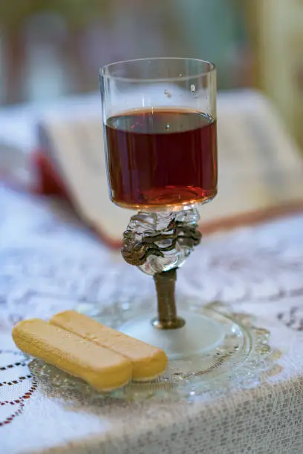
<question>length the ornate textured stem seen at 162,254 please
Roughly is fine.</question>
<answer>Approximately 7 cm.</answer>
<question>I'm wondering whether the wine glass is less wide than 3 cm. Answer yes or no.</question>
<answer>no</answer>
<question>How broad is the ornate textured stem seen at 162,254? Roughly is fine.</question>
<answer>Around 4 cm, I'd say.</answer>
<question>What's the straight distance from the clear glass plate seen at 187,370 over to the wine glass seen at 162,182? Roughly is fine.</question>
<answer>It comes to 10 cm.</answer>
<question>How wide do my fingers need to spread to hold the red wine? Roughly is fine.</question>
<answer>Maybe 6 cm.</answer>
